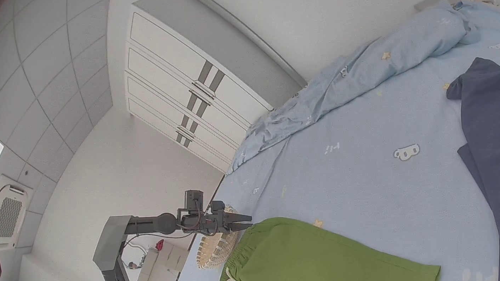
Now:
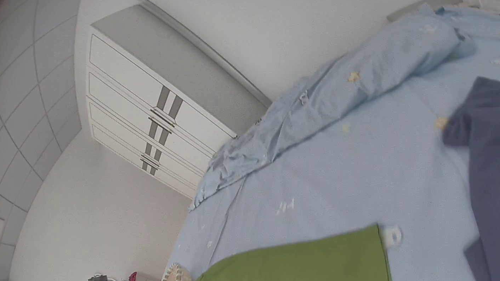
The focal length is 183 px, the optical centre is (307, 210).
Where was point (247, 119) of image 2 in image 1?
[282, 95]
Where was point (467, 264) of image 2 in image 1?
[460, 157]
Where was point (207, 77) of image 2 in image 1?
[246, 55]
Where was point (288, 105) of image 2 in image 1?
[330, 78]
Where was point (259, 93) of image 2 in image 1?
[294, 72]
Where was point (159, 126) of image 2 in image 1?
[198, 98]
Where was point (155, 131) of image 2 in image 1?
[194, 103]
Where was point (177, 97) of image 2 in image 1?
[219, 71]
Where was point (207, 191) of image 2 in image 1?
[248, 154]
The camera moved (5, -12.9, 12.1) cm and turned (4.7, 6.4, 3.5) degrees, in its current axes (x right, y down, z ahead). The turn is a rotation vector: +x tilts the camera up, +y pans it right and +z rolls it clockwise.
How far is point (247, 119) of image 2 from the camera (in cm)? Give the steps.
In image 1: (282, 95)
Lens distortion: too large to triangulate
Depth ≈ 132.1 cm
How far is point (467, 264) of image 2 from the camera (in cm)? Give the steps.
In image 1: (460, 157)
Lens distortion: too large to triangulate
Depth ≈ 14.1 cm
